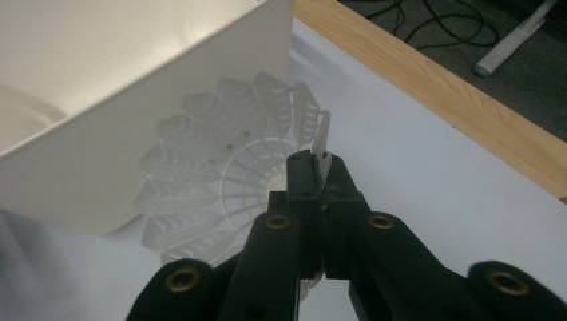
The range from the camera to the spot at 471,50 is 130.8 cm.
Measured point to point, the spot at 70,252 and the bin wall seen at 134,134 are 15.1 cm apart.
The distance separating the spot at 269,35 and the spot at 226,282 is roughly 19.2 cm.
The distance from the camera to the bin wall seen at 134,134 is 17.9 cm.
Of the spot at 329,226 and the spot at 92,165, the one farther from the camera is the spot at 92,165.
